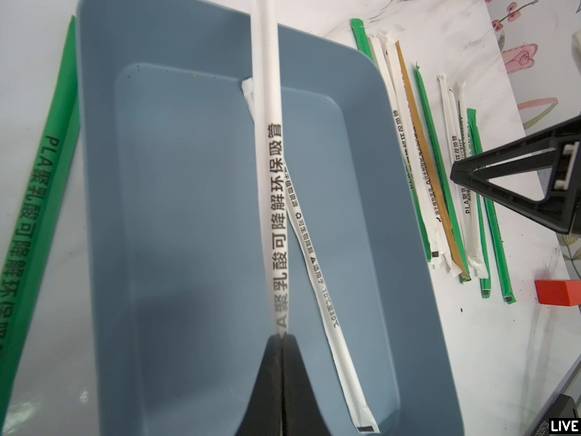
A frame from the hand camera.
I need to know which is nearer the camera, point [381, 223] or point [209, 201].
Point [209, 201].
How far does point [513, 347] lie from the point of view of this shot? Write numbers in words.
Twenty-nine centimetres.
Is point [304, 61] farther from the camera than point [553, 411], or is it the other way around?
Point [553, 411].
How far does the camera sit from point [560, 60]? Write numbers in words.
Forty-four centimetres.
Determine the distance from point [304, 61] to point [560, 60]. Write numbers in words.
Fifty-seven centimetres.
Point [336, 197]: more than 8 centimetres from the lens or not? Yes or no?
Yes.
